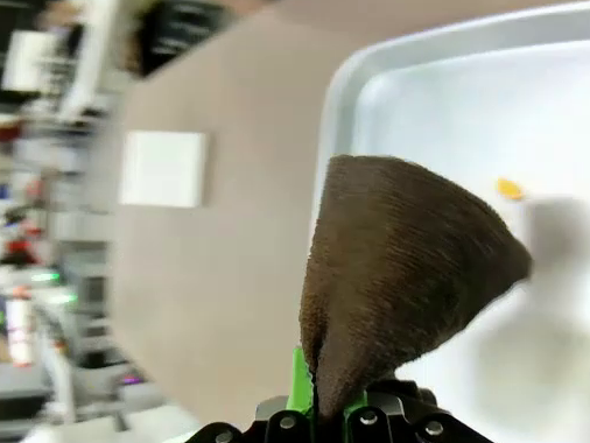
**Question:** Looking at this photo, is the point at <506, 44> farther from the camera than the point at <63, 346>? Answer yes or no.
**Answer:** No

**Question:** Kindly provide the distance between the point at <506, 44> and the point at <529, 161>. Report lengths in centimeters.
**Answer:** 9 centimetres

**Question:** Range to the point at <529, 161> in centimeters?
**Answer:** 25 centimetres

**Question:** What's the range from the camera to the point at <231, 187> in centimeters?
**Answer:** 54 centimetres

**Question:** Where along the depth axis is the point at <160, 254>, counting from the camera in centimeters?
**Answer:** 72 centimetres

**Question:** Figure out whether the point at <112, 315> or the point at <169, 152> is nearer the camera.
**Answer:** The point at <169, 152>

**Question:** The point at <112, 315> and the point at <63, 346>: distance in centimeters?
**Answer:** 150 centimetres

